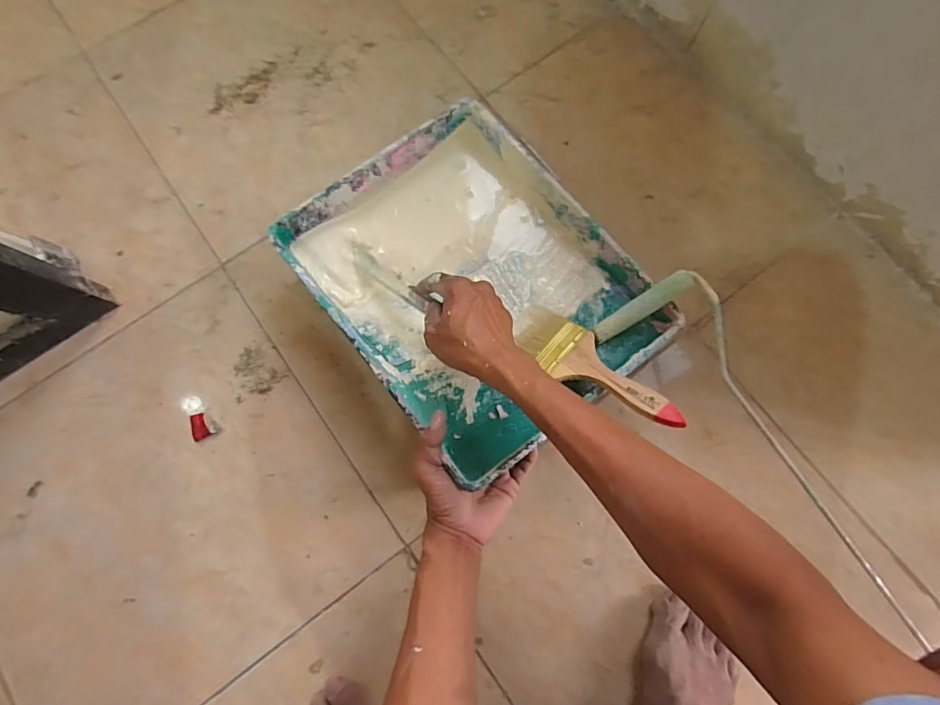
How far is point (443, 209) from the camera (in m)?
0.467
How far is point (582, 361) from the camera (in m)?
0.442
